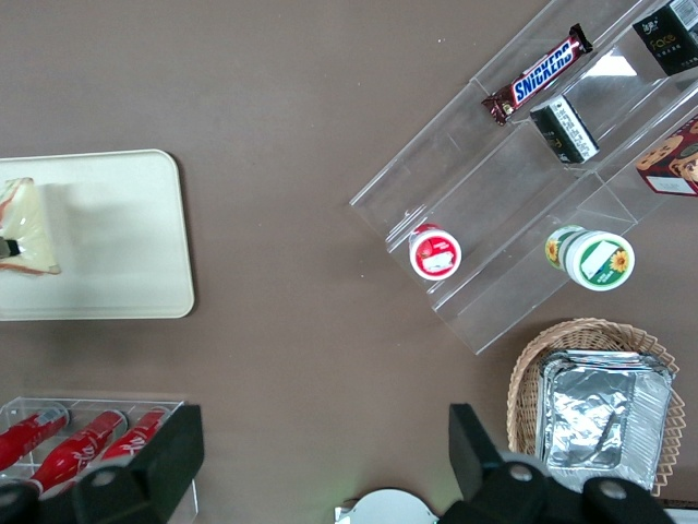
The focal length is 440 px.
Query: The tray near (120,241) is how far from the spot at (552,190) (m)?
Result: 0.612 meters
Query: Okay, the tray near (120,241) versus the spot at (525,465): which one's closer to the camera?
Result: the spot at (525,465)
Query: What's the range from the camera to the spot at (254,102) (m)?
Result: 0.577 meters
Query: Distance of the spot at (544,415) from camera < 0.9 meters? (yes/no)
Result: yes
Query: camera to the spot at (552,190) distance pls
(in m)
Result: 0.575 meters
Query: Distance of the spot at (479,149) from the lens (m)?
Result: 0.569 meters
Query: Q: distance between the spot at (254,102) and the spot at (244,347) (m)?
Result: 0.355 meters
